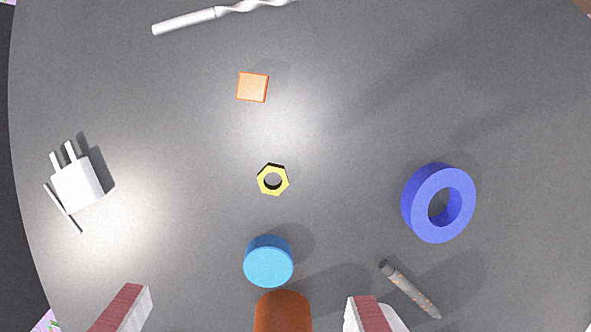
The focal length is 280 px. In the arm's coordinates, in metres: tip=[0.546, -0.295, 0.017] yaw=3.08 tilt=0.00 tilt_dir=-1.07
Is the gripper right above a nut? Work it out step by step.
Nut: at (272, 187)
Where the gripper would land: (260, 209)
Error right in the picture ≈ 0.008 m
Error up in the picture ≈ 0.019 m
Picture right, in the arm's axes = (cos(yaw), sin(yaw)) = (cos(3.08), sin(3.08)) = (-0.998, 0.062)
Picture up, in the arm's axes = (-sin(yaw), cos(yaw)) = (-0.062, -0.998)
Move = error right · picture right + error up · picture up = 0.008 · (-0.998, 0.062) + 0.019 · (-0.062, -0.998) = (-0.009, -0.018) m
New position = tip + move = (0.546, -0.295) + (-0.009, -0.018) = (0.537, -0.313) m
Distance to move = √((-0.009)² + (-0.018)²) = 0.02012 m
Lined up (within 0.02 m)? 0.02012 ≥ 0.02, so no
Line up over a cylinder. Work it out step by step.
Cylinder: at (268, 261)
Where the gripper would land: (260, 209)
Error right in the picture ≈ 0.007 m
Error up in the picture ≈ -0.032 m
Picture right, in the arm's axes = (cos(yaw), sin(yaw)) = (cos(3.08), sin(3.08)) = (-0.998, 0.062)
Picture up, in the arm's axes = (-sin(yaw), cos(yaw)) = (-0.062, -0.998)
Move = error right · picture right + error up · picture up = 0.007 · (-0.998, 0.062) + (-0.032) · (-0.062, -0.998) = (-0.005, 0.032) m
New position = tip + move = (0.546, -0.295) + (-0.005, 0.032) = (0.541, -0.263) m
Distance to move = √((-0.005)² + 0.032²) = 0.032 m
Already lined up (within 0.02 m)? 0.032 ≥ 0.02, so no
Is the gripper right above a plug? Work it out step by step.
Plug: at (75, 180)
Where the gripper would land: (260, 209)
Error right in the picture ≈ -0.144 m
Error up in the picture ≈ 0.022 m
Picture right, in the arm's axes = (cos(yaw), sin(yaw)) = (cos(3.08), sin(3.08)) = (-0.998, 0.062)
Picture up, in the arm's axes = (-sin(yaw), cos(yaw)) = (-0.062, -0.998)
Move = error right · picture right + error up · picture up = -0.144 · (-0.998, 0.062) + 0.022 · (-0.062, -0.998) = (0.142, -0.031) m
New position = tip + move = (0.546, -0.295) + (0.142, -0.031) = (0.688, -0.326) m
Distance to move = √(0.142² + (-0.031)²) = 0.145 m
Lined up (within 0.02 m)? 0.145 ≥ 0.02, so no
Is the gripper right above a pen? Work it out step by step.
Pen: at (408, 288)
Where the gripper would land: (260, 209)
Error right in the picture ≈ 0.128 m
Error up in the picture ≈ -0.068 m
Picture right, in the arm's axes = (cos(yaw), sin(yaw)) = (cos(3.08), sin(3.08)) = (-0.998, 0.062)
Picture up, in the arm's axes = (-sin(yaw), cos(yaw)) = (-0.062, -0.998)
Move = error right · picture right + error up · picture up = 0.128 · (-0.998, 0.062) + (-0.068) · (-0.062, -0.998) = (-0.124, 0.076) m
New position = tip + move = (0.546, -0.295) + (-0.124, 0.076) = (0.422, -0.219) m
Distance to move = √((-0.124)² + 0.076²) = 0.145 m
Lined up (within 0.02 m)? 0.145 ≥ 0.02, so no
